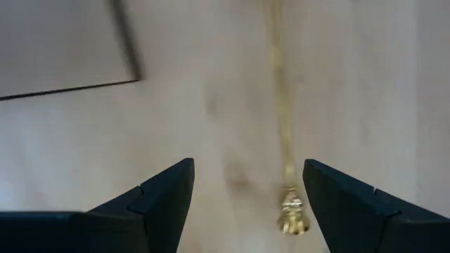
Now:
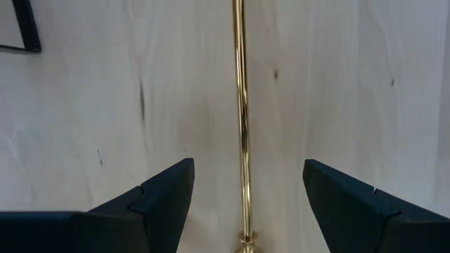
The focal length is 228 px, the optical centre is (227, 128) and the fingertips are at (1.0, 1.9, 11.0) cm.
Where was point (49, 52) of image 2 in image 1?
[150, 79]
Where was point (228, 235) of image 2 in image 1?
[275, 190]
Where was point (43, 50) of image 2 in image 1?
[145, 78]
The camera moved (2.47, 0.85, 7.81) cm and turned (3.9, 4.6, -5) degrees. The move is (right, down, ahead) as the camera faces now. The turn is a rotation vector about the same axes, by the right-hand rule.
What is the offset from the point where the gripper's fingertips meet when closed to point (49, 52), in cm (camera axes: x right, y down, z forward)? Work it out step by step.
Match in image 1: (150, 79)
Lens distortion: small
With the camera's turn undone = (150, 79) rotated by (-3.9, -4.6, 5) degrees = (134, 86)
Disparity in x = 134 - 49 = 85 px
Pixels from centre = 134 - 227 = -93 px
Depth = (focal length * move right - pixels from centre * move ahead) / disparity = (228 * 2.47 - (-93) * 7.81) / 85 = (563.16 - (-726.33)) / 85 = 1289.49 / 85 = 15.2 cm
Right of the camera: about -12.0 cm
Down from the camera: about -5.2 cm
From the fingertips = (right, down, depth) - fingertips = (-12.0, -5.2, 15.2) - (1.0, 1.9, 11.0) = (-13.0, -7.1, 4.2) cm
Between the fingers? no
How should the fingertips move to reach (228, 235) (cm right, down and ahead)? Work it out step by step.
Match in image 1: (275, 190)
Lens distortion: small
With the camera's turn undone = (275, 190) rotated by (-3.9, -4.6, 5) degrees = (251, 209)
Disparity in y = 209 - 235 = -26 px
Pixels from centre = 209 - 128 = 81 px
Depth = (focal length * move down - pixels from centre * move ahead) / disparity = (228 * 0.85 - 81 * 7.81) / (-26) = (193.8 - 632.61) / (-26) = -438.81 / (-26) = 16.9 cm
Right of the camera = (x - centre x) * depth / focal length = (228 - 227) * 16.9 / 228 = 0.1 cm
Down from the camera = (y - centre y) * depth / focal length = (235 - 128) * 16.9 / 228 = 7.9 cm
From the fingertips = (right, down, depth) - fingertips = (0.1, 7.9, 16.9) - (1.0, 1.9, 11.0) = (-0.9, 6.0, 5.9) cm
Between the fingers? no
